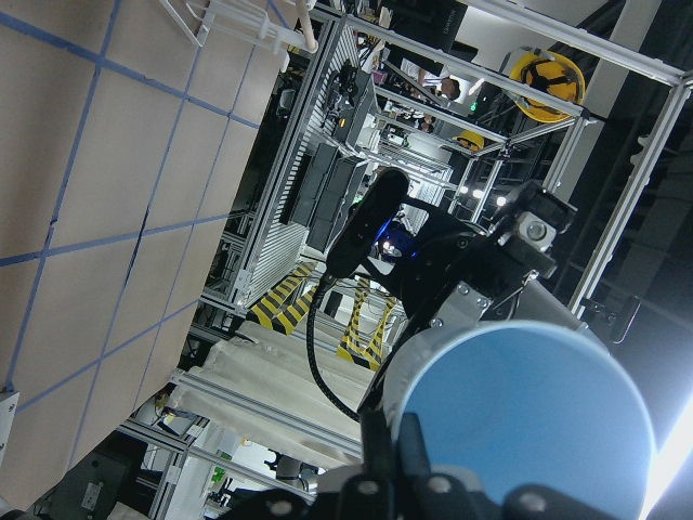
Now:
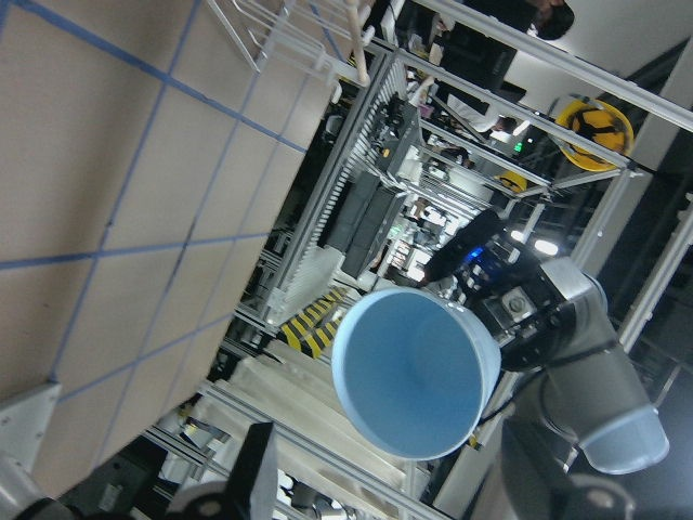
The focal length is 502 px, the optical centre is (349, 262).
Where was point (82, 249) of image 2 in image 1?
[27, 250]
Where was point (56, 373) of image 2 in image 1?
[13, 381]
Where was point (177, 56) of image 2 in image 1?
[107, 32]
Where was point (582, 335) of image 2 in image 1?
moved
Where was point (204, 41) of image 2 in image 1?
[136, 14]
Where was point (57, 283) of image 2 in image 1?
[3, 289]
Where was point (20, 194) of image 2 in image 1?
out of view
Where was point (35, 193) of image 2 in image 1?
out of view
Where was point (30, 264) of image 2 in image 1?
out of view
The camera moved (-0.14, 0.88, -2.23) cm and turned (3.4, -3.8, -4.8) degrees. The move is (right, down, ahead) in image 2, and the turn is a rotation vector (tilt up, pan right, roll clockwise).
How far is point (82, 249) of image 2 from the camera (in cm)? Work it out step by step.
In image 1: (27, 250)
Lens distortion: small
With the camera's turn undone = (27, 250) rotated by (-3.4, 3.8, 4.8) degrees = (73, 255)
Parallax in x = 73 - 82 = -9 px, too small to triangulate
Depth by eye ~ 64.9 cm
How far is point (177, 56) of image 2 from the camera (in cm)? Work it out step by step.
In image 1: (107, 32)
Lens distortion: small
With the camera's turn undone = (107, 32) rotated by (-3.4, 3.8, 4.8) degrees = (170, 56)
Parallax in x = 170 - 177 = -7 px, too small to triangulate
Depth by eye ~ 62.5 cm
